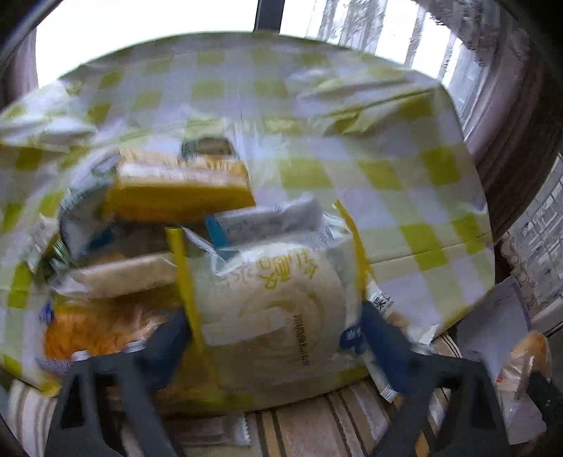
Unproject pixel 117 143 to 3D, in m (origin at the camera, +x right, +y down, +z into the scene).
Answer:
(-0.237, -0.146, 0.231)

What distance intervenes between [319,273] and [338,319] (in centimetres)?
2.2

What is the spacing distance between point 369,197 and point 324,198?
58 mm

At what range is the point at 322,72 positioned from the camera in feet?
1.095

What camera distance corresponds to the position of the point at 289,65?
1.112 feet

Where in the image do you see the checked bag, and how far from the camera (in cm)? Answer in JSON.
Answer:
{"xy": [352, 148], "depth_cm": 27.6}

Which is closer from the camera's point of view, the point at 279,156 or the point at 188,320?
the point at 188,320

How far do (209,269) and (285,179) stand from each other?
16.1cm

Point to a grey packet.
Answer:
[267, 217]

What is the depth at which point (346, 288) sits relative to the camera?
0.090 metres

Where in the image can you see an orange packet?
[95,327]

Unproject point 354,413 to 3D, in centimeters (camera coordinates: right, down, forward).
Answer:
(4.7, 10.6, 9.8)

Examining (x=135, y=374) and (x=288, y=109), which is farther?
(x=288, y=109)

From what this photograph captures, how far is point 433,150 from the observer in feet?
0.797

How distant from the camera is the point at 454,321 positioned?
5.83 inches

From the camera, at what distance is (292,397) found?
109mm

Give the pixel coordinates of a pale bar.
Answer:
(123, 274)

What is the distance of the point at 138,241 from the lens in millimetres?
125

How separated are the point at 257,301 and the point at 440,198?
0.299 m

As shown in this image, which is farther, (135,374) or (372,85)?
(372,85)

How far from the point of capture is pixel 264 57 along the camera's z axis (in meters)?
0.332

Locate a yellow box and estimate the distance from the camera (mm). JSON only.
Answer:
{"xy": [176, 190], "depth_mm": 128}

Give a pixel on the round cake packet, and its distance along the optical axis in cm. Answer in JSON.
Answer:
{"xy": [273, 306], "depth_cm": 8.0}
